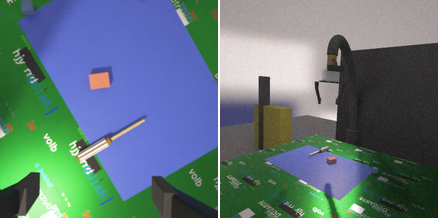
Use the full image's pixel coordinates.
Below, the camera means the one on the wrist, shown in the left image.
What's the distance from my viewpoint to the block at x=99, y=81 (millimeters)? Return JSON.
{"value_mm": 368}

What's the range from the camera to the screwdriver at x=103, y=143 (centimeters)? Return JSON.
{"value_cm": 37.3}

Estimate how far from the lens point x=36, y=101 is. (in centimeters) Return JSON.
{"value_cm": 37.7}

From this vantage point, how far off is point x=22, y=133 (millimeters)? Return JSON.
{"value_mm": 377}

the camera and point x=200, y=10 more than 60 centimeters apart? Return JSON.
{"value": false}

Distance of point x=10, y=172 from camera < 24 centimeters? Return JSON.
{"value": false}

